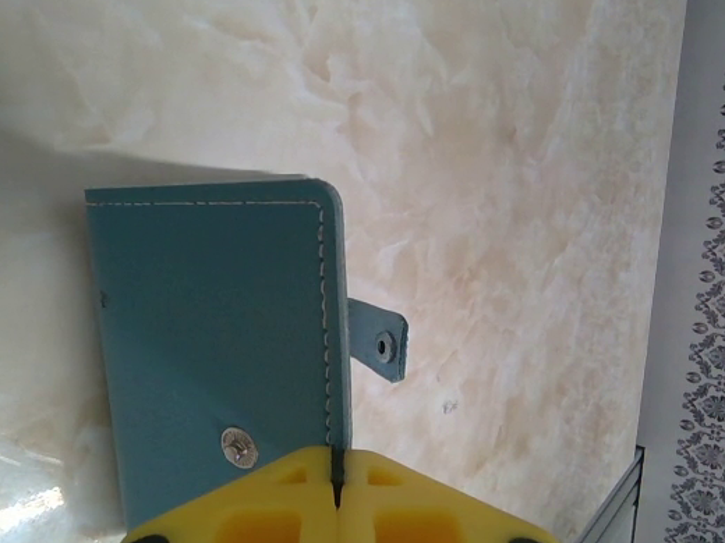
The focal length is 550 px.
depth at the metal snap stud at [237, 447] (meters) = 0.114
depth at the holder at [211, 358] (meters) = 0.113
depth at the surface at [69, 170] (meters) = 0.131
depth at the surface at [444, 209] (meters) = 0.267
